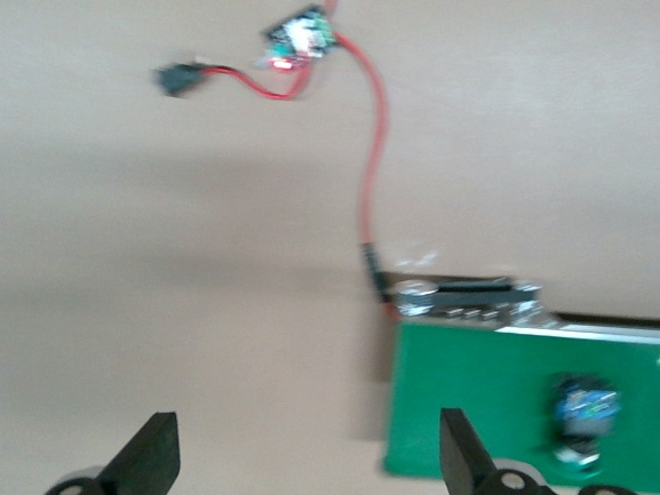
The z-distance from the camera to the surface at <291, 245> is 0.410 m.
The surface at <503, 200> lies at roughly 0.391 m from the camera.
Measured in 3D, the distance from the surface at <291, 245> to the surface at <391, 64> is 0.178 m.
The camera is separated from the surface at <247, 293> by 0.424 m.
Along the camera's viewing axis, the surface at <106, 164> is 0.396 m out.
